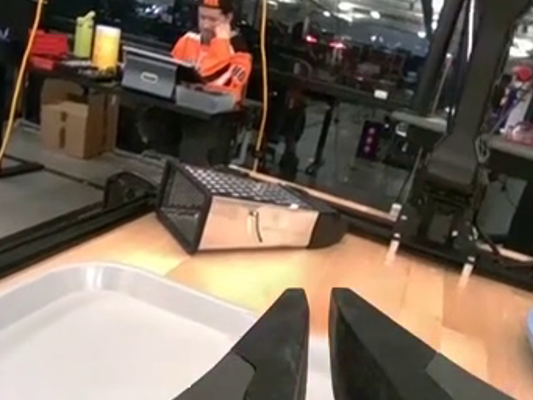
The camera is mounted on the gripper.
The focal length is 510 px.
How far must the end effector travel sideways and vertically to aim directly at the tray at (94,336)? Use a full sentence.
To line the gripper up with the tray at (94,336), it should move 14.6 centimeters to the left and 15.9 centimeters down.
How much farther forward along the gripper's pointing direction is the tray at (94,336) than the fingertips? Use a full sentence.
The forward offset of the tray at (94,336) from the gripper's fingertips along the approach axis is 23.9 centimeters.
